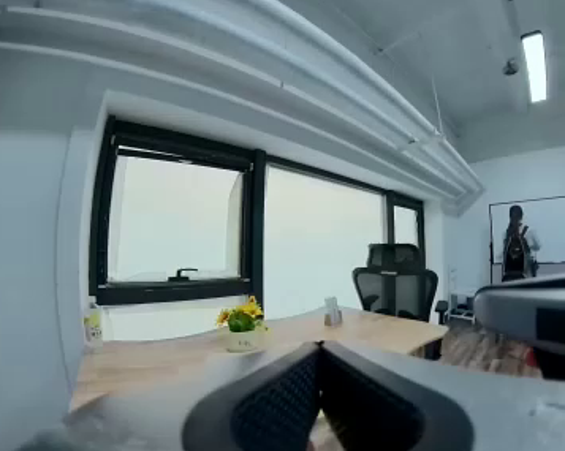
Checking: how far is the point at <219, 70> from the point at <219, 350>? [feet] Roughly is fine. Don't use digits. four feet
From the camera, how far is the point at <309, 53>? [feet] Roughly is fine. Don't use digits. three feet
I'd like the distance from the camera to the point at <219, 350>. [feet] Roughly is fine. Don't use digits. three feet
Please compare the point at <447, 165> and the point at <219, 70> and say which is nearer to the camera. the point at <219, 70>
